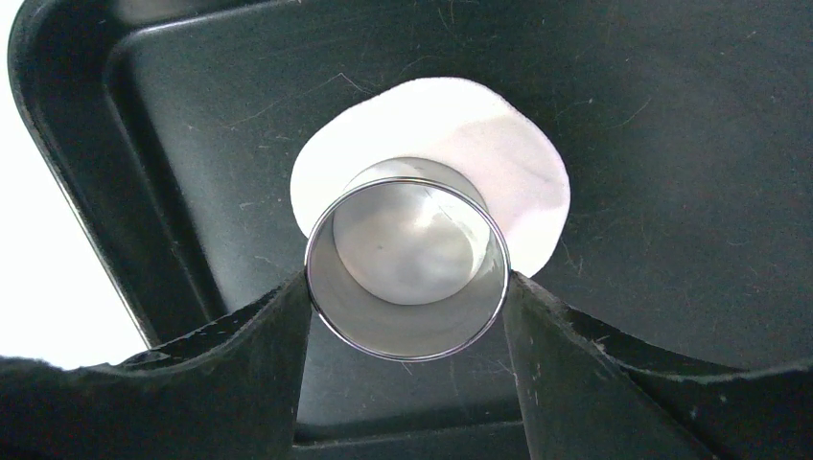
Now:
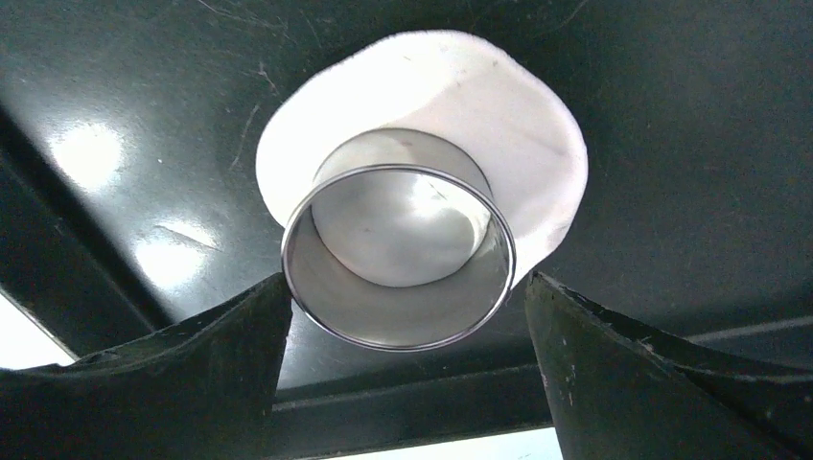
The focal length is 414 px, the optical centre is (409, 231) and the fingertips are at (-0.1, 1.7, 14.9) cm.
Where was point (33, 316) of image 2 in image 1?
[144, 334]
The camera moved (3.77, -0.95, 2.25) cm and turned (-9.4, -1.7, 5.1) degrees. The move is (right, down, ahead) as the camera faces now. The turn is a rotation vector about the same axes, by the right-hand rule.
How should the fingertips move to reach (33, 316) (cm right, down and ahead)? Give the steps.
In image 1: (144, 334)
Lens distortion: small
With the camera's turn undone = (144, 334) rotated by (9.4, 1.7, -5.1) degrees = (175, 284)
Shift in x = 175 - 33 = 142 px
Pixels from centre = 175 - 409 = -234 px
Depth = (focal length * move right - pixels from centre * move ahead) / shift = (414 * 3.77 - (-234) * 2.25) / 142 = (1560.78 - (-526.5)) / 142 = 2087.28 / 142 = 14.7 cm
Right of the camera ≈ -13.6 cm
Down from the camera ≈ 3.1 cm
From the fingertips = (right, down, depth) - fingertips = (-13.6, 3.1, 14.7) - (-0.1, 1.7, 14.9) = (-13.5, 1.4, -0.2) cm
Between the fingers? no
